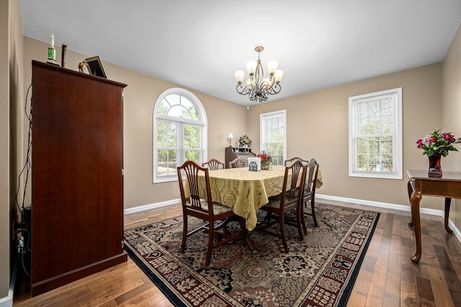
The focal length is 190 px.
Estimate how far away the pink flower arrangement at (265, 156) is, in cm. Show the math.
Endpoints: (256, 156), (271, 156)
Real span: about 22.2 cm
Span in pixels = 271 - 256 = 15 px
Depth = focal length * real span / span in pixels = 190 * 22.2 / 15 = 281.2 cm
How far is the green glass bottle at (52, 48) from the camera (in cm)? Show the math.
Endpoints: (51, 33), (52, 63)
Real span: about 24.1 cm
Span in pixels = sqrt((52 - 51)^2 + (63 - 33)^2) = 30 px
Depth = focal length * real span / span in pixels = 190 * 24.1 / 30 = 152.6 cm
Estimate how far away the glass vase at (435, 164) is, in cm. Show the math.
Endpoints: (435, 153), (435, 177)
Real span: about 24.8 cm
Span in pixels = 177 - 153 = 24 px
Depth = focal length * real span / span in pixels = 190 * 24.8 / 24 = 196.3 cm
